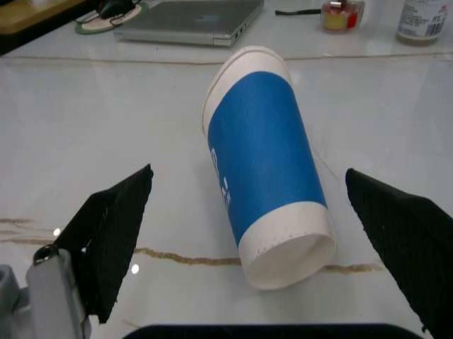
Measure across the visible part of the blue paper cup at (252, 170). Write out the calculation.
Physical size: about 5.8 cm
Opposite edges: (219, 179), (311, 154)
Apparent size = sqrt((311 - 219)^2 + (179 - 154)^2) = 95 px
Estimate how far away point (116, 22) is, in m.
0.626
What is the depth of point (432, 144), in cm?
21.5
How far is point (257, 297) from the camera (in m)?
0.155
